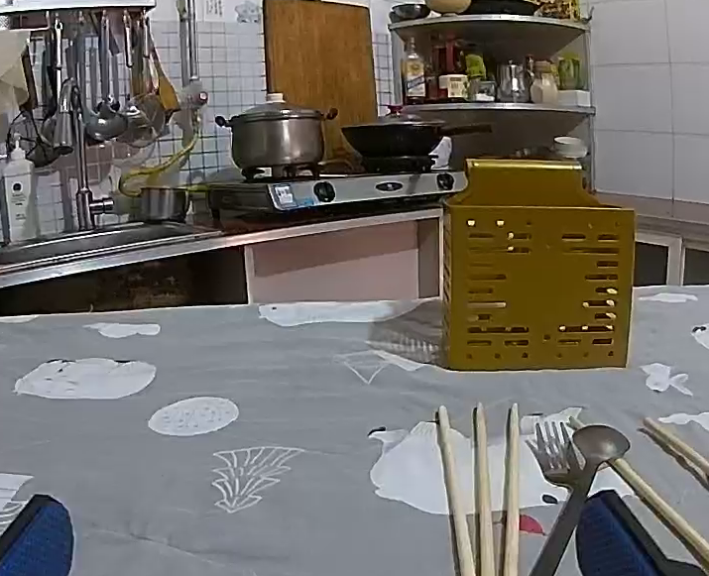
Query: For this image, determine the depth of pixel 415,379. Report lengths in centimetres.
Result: 45.8 cm
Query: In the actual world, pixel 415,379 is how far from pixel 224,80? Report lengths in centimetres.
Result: 158.3 cm
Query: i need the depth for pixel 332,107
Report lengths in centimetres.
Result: 203.7 cm
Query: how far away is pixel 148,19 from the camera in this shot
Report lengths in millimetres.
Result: 1558 mm
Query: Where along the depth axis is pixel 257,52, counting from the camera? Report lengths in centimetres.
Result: 185.8 cm
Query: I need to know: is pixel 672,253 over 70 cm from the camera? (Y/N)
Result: Y
